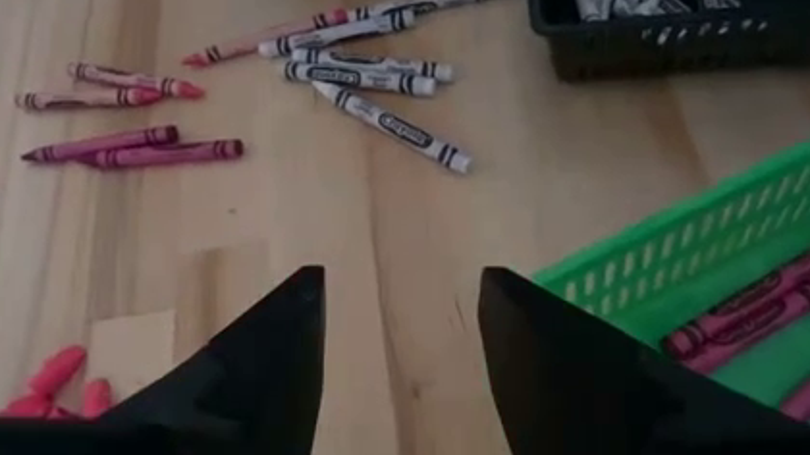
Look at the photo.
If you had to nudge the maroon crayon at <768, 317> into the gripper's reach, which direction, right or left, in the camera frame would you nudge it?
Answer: Left
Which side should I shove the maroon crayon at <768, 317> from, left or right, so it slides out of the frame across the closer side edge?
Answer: Left
